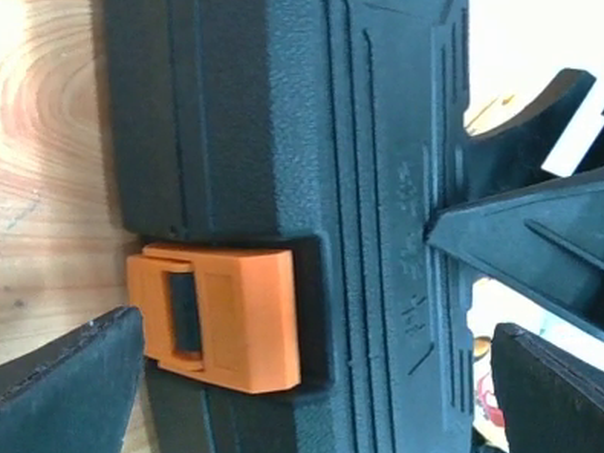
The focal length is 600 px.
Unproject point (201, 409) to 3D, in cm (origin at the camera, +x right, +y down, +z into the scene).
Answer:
(-2.9, 5.3, 17.2)

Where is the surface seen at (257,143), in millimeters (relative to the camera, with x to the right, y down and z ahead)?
(-11, -20, 148)

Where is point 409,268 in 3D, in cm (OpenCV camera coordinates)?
(3.6, 1.4, 20.1)

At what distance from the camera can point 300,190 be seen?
0.495 ft

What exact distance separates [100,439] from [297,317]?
2.29 inches

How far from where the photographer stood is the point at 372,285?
17.8 centimetres

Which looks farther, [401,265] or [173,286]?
[401,265]

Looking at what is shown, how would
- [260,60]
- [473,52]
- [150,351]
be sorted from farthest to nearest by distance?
1. [473,52]
2. [150,351]
3. [260,60]

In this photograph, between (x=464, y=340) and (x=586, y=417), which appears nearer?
(x=586, y=417)

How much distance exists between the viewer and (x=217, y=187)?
15.3cm

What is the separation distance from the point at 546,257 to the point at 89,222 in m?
0.16

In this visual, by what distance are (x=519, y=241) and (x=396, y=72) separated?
0.08 meters

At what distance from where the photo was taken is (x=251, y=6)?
144mm

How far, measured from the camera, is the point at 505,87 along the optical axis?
0.55 m

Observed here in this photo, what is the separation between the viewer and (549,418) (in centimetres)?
10.6

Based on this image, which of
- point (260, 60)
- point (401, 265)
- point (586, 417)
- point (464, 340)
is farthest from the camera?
point (464, 340)

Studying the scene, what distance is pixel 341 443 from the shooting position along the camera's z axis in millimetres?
166

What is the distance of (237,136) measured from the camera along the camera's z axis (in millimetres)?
149

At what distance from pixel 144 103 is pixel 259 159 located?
0.125 feet

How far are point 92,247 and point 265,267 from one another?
0.181ft

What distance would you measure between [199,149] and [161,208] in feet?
0.07

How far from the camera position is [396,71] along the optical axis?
0.19 m

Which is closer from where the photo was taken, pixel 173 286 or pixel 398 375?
pixel 173 286
